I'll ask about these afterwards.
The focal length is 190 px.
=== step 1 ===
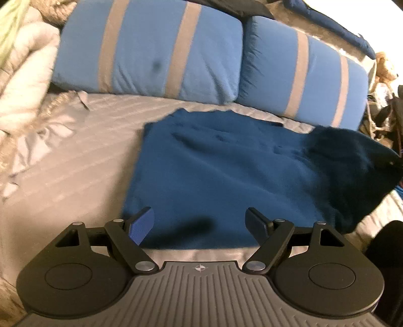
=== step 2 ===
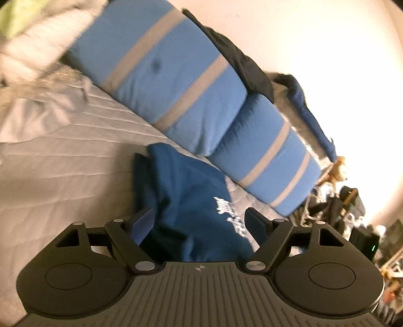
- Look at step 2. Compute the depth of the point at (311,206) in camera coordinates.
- 87.4 cm
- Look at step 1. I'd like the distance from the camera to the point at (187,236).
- 19.4 cm
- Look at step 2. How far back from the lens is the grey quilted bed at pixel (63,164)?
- 24.8 cm
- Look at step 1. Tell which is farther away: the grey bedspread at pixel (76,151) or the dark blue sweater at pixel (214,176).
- The grey bedspread
